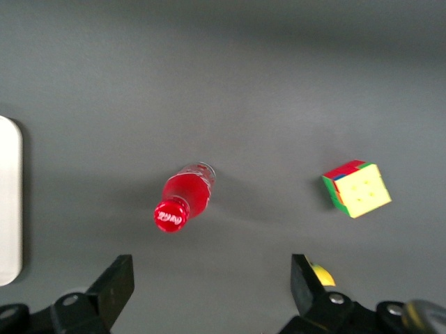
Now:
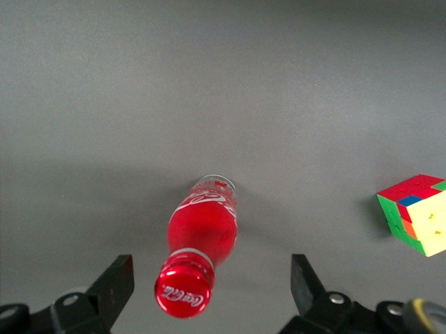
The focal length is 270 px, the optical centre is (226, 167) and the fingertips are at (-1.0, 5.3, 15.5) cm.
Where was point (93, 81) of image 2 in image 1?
[105, 92]
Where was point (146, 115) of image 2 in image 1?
[146, 117]
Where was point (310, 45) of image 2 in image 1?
[268, 63]
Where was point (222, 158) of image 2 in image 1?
[204, 149]
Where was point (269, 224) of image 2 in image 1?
[240, 200]
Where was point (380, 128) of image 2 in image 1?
[323, 125]
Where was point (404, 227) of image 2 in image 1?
[337, 198]
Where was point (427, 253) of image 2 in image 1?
[351, 215]
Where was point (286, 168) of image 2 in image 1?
[253, 156]
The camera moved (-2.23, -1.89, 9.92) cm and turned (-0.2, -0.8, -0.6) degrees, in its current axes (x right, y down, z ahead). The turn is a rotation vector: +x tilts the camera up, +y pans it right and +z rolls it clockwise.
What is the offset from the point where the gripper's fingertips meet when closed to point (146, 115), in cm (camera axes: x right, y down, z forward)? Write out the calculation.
In image 1: (146, 117)
Lens distortion: small
Corrected for the turn = (146, 117) rotated by (0.2, 0.8, 0.6) degrees = (151, 115)
Shift in x = 151 - 146 = 5 px, too small to triangulate
Depth by eye ≈ 29.7 cm
Right of the camera = (x - centre x) * depth / focal length = (146 - 226) * 29.7 / 270 = -8.8 cm
Down from the camera = (y - centre y) * depth / focal length = (115 - 167) * 29.7 / 270 = -5.7 cm
Offset = (right, down, depth) - fingertips = (-8.8, -5.7, 29.7) - (-1.0, 5.3, 15.5) = (-7.8, -11.0, 14.2) cm
Between the fingers? no
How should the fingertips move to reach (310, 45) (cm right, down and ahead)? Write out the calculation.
In image 1: (268, 63)
Lens distortion: small
Corrected for the turn = (268, 63) rotated by (0.2, 0.8, 0.6) degrees = (273, 62)
Shift in x = 273 - 310 = -37 px
Pixels from centre = 273 - 226 = 47 px
Depth = (focal length * move right - pixels from centre * move ahead) / shift = (270 * (-2.23) - 47 * 9.92) / (-37) = (-602.1 - 466.24) / (-37) = -1068.34 / (-37) = 28.9 cm
Right of the camera ≈ 9.1 cm
Down from the camera ≈ -13.2 cm
Offset = (right, down, depth) - fingertips = (9.1, -13.2, 28.9) - (-1.0, 5.3, 15.5) = (10.1, -18.5, 13.4) cm
Between the fingers? no
